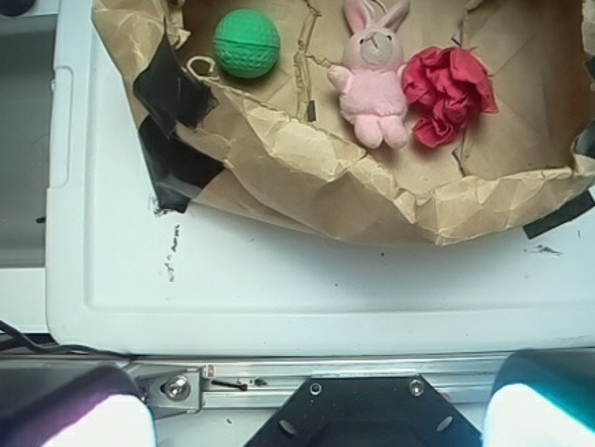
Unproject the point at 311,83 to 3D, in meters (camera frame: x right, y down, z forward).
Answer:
(0.008, -0.087, 0.281)

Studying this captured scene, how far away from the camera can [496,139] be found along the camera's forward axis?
0.901 ft

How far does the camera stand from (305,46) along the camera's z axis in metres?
0.283

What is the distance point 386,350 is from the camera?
272 mm

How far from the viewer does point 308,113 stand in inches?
10.93

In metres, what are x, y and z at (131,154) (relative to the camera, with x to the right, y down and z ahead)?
(-0.106, -0.044, 0.289)

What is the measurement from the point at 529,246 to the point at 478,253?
0.110ft

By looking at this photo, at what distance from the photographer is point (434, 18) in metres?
0.285

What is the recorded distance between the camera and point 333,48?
28.3 centimetres

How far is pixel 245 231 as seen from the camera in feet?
0.926

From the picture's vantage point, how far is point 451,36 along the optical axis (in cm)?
28.2

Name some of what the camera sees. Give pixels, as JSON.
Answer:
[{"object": "white tray-like board", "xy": [353, 295]}]
